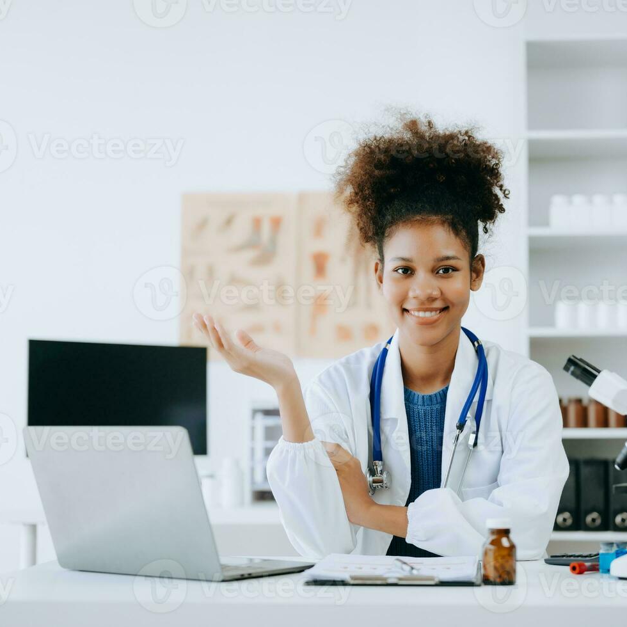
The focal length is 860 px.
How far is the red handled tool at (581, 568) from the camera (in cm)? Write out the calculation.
Opposite edges: (568, 568), (598, 568)
Actual span across the line of sight ≈ 4.2 cm
Span in pixels = 598 - 568 = 30 px
Distance from the camera = focal length * actual span / span in pixels = 860 * 4.2 / 30 = 120.4 cm
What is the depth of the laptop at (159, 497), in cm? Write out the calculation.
Opposite edges: (57, 561), (312, 562)
Actual span across the line of sight ≈ 33.6 cm
Span in pixels = sqrt((312 - 57)^2 + (562 - 561)^2) = 255 px
Distance from the camera = focal length * actual span / span in pixels = 860 * 33.6 / 255 = 113.3 cm
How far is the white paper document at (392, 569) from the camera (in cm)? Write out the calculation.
Opposite edges: (308, 569), (481, 569)
Actual span across the line of sight ≈ 21.9 cm
Span in pixels = 481 - 308 = 173 px
Distance from the camera = focal length * actual span / span in pixels = 860 * 21.9 / 173 = 108.9 cm
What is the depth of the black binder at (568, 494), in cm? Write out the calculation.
Opposite edges: (577, 460), (563, 530)
Actual span across the line of sight ≈ 25.1 cm
Span in pixels = sqrt((577 - 563)^2 + (530 - 460)^2) = 71 px
Distance from the camera = focal length * actual span / span in pixels = 860 * 25.1 / 71 = 304.0 cm
